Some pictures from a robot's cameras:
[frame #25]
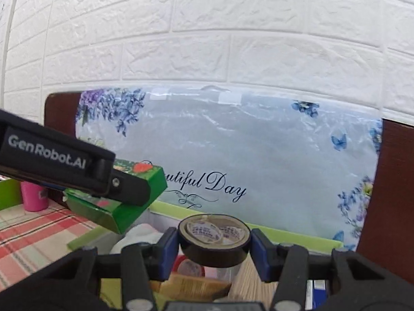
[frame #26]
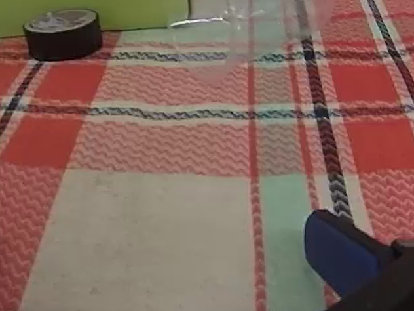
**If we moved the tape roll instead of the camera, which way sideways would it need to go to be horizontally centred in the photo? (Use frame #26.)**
right

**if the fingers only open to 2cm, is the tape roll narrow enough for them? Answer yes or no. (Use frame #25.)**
no

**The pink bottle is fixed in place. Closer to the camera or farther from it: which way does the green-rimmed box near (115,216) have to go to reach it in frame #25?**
farther

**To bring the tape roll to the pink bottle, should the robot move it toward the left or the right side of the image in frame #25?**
left

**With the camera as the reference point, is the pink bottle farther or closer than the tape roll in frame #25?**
farther

